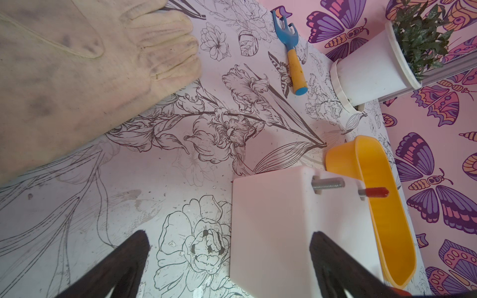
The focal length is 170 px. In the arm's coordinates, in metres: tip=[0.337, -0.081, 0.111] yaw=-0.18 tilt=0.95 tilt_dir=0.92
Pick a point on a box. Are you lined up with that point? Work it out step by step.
Box: at (270, 219)
Spot straight below the gripper: (179, 227)
Error right in the image ≈ 0.065 m
Error up in the image ≈ 0.008 m
Image right, in the arm's axes = (cos(yaw), sin(yaw)) = (cos(-0.18), sin(-0.18)) = (0.984, -0.179)
Image up, in the arm's axes = (-sin(yaw), cos(yaw)) = (0.179, 0.984)
Move = error right * image right + error up * image up = 0.065 * (0.984, -0.179) + 0.008 * (0.179, 0.984) = (0.065, -0.004) m
New position = tip + move = (0.337, -0.081) + (0.065, -0.004) = (0.402, -0.085) m
Length of the move = sqrt(0.065^2 + (-0.004)^2) = 0.065 m
Lined up (within 0.02 m)? 0.065 >= 0.02, so no
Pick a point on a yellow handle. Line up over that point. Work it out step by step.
Yellow handle: at (291, 53)
Spot straight below the gripper: (179, 227)
Error right in the image ≈ 0.212 m
Error up in the image ≈ 0.322 m
Image right, in the arm's axes = (cos(yaw), sin(yaw)) = (cos(-0.18), sin(-0.18)) = (0.984, -0.179)
Image up, in the arm's axes = (-sin(yaw), cos(yaw)) = (0.179, 0.984)
Move = error right * image right + error up * image up = 0.212 * (0.984, -0.179) + 0.322 * (0.179, 0.984) = (0.266, 0.279) m
New position = tip + move = (0.337, -0.081) + (0.266, 0.279) = (0.603, 0.198) m
Length of the move = sqrt(0.266^2 + 0.279^2) = 0.385 m
Already lined up (within 0.02 m)? 0.385 >= 0.02, so no
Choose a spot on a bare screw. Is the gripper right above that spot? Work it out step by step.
Bare screw: at (327, 183)
Spot straight below the gripper: (179, 227)
Error right in the image ≈ 0.075 m
Error up in the image ≈ 0.033 m
Image right, in the arm's axes = (cos(yaw), sin(yaw)) = (cos(-0.18), sin(-0.18)) = (0.984, -0.179)
Image up, in the arm's axes = (-sin(yaw), cos(yaw)) = (0.179, 0.984)
Move = error right * image right + error up * image up = 0.075 * (0.984, -0.179) + 0.033 * (0.179, 0.984) = (0.080, 0.019) m
New position = tip + move = (0.337, -0.081) + (0.080, 0.019) = (0.417, -0.062) m
Length of the move = sqrt(0.080^2 + 0.019^2) = 0.082 m
Lined up (within 0.02 m)? 0.082 >= 0.02, so no
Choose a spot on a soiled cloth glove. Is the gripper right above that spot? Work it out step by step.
Soiled cloth glove: at (77, 77)
Spot straight below the gripper: (179, 227)
Error right in the image ≈ -0.109 m
Error up in the image ≈ 0.125 m
Image right, in the arm's axes = (cos(yaw), sin(yaw)) = (cos(-0.18), sin(-0.18)) = (0.984, -0.179)
Image up, in the arm's axes = (-sin(yaw), cos(yaw)) = (0.179, 0.984)
Move = error right * image right + error up * image up = -0.109 * (0.984, -0.179) + 0.125 * (0.179, 0.984) = (-0.085, 0.143) m
New position = tip + move = (0.337, -0.081) + (-0.085, 0.143) = (0.252, 0.062) m
Length of the move = sqrt((-0.085)^2 + 0.143^2) = 0.166 m
Lined up (within 0.02 m)? 0.166 >= 0.02, so no
